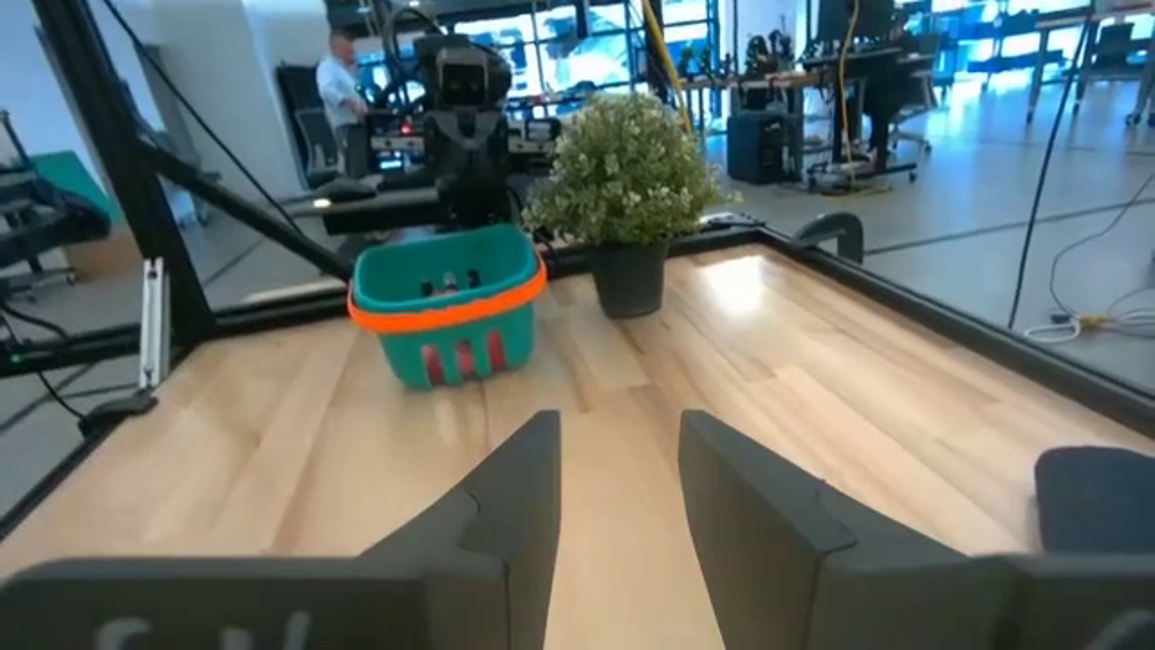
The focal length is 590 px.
Does the plant at 627,190 fit in 300 mm of space side to side? Answer yes or no.
=> Yes.
Tell me the distance from the camera to the plant at 627,190. No need to be exact.
=> 515 mm.
